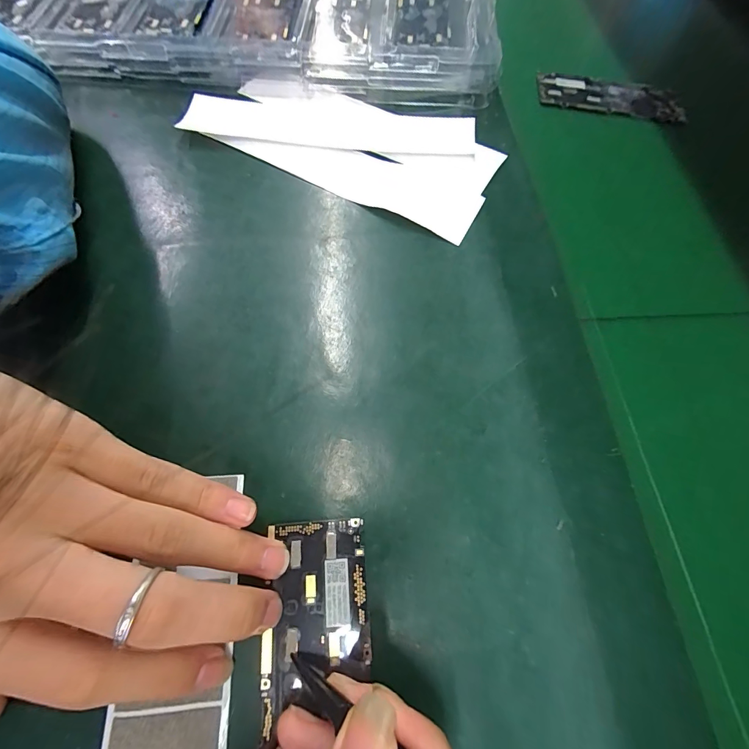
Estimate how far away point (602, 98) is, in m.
0.305
